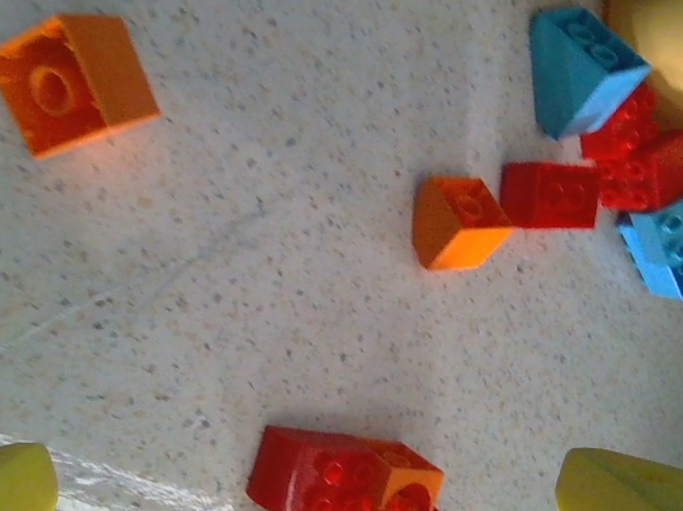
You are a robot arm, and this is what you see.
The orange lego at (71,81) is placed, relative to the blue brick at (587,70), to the left in this shot.
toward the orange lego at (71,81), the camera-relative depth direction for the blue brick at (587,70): closer
